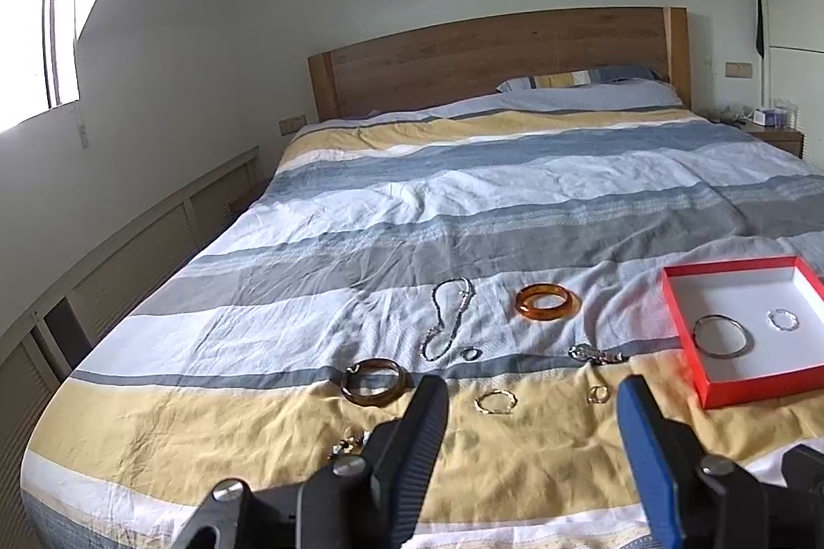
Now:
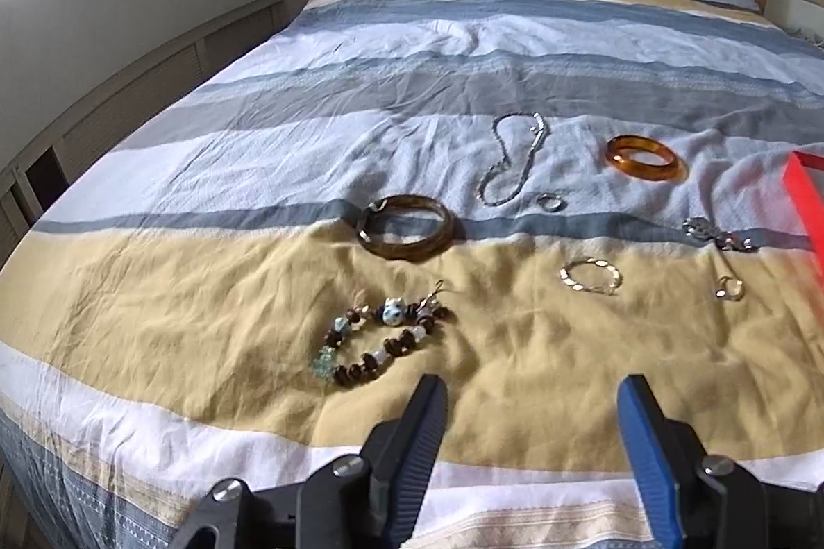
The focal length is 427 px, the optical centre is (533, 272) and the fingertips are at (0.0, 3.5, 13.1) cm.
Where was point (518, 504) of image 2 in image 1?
[440, 542]
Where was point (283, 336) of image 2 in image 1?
[301, 460]
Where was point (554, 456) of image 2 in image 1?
[466, 513]
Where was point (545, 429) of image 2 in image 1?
[459, 499]
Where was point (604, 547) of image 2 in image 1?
out of view
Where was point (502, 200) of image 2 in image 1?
[437, 355]
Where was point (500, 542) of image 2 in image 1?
out of view
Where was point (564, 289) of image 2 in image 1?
[475, 414]
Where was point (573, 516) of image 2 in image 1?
[469, 546]
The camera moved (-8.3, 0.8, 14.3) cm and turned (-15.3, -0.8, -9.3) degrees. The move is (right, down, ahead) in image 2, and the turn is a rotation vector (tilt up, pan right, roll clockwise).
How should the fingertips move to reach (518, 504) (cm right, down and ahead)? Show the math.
Match in image 1: (440, 542)
Lens distortion: too large to triangulate
Estimated depth ≈ 16.3 cm
Right of the camera ≈ -0.6 cm
Down from the camera ≈ 9.9 cm
From the fingertips = (right, down, depth) - fingertips = (-0.6, 9.9, 16.3) - (0.0, 3.5, 13.1) = (-0.6, 6.4, 3.2) cm
Would the fingertips close on that exact spot? no
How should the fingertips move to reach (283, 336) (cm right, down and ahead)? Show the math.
Match in image 1: (301, 460)
Lens distortion: too large to triangulate
Estimated depth ≈ 23.5 cm
Right of the camera ≈ -15.8 cm
Down from the camera ≈ 4.1 cm
From the fingertips = (right, down, depth) - fingertips = (-15.8, 4.1, 23.5) - (0.0, 3.5, 13.1) = (-15.8, 0.6, 10.4) cm
Would the fingertips close on that exact spot? no
